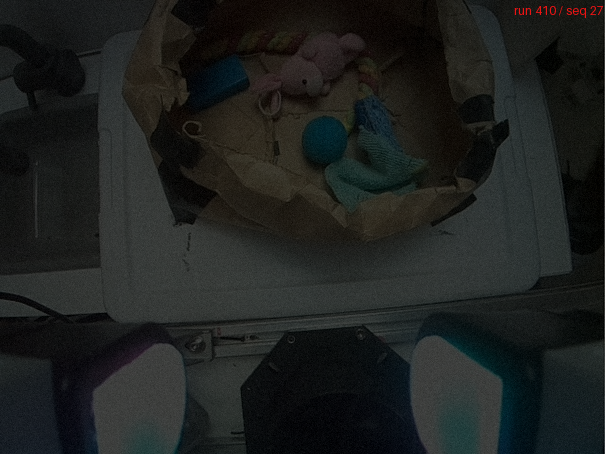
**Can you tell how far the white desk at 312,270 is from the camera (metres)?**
Approx. 0.283 meters

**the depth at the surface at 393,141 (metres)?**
Approx. 0.262 meters

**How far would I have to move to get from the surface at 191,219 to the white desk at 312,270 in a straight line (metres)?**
Approx. 0.120 meters

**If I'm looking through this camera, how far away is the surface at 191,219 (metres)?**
Approx. 0.286 meters

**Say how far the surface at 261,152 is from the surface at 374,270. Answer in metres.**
Approx. 0.149 meters

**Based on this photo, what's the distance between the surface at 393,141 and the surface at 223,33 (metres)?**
Approx. 0.188 meters

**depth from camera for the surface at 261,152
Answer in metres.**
Approx. 0.283 meters

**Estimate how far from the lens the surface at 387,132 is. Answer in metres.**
Approx. 0.263 meters

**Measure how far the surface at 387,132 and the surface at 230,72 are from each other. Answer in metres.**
Approx. 0.153 meters

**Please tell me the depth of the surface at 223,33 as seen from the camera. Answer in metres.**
Approx. 0.284 meters

